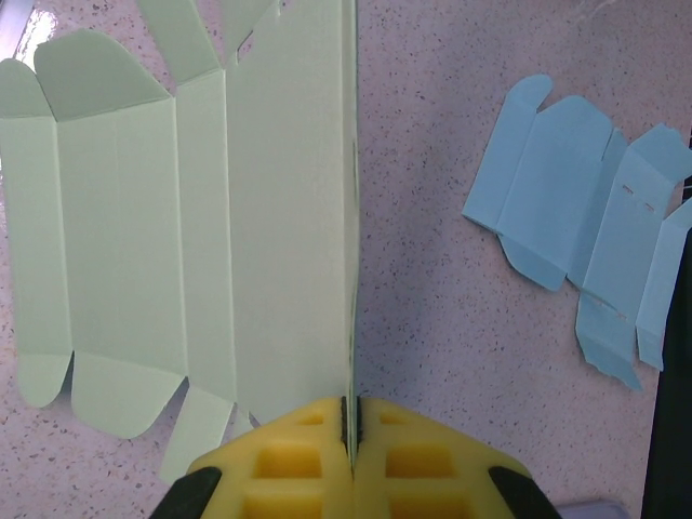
Q: Between the spot at pixel (263, 235) and the spot at pixel (226, 305), which is nearer the lens? Reply in plain English.
A: I'd say the spot at pixel (263, 235).
Q: 80 cm — is the spot at pixel (375, 90) closer than that to the camera? True or false?
A: true
Q: How far is the spot at pixel (226, 305) from the spot at pixel (375, 90)? Reply in plain English.
A: That's roughly 27.3 cm.
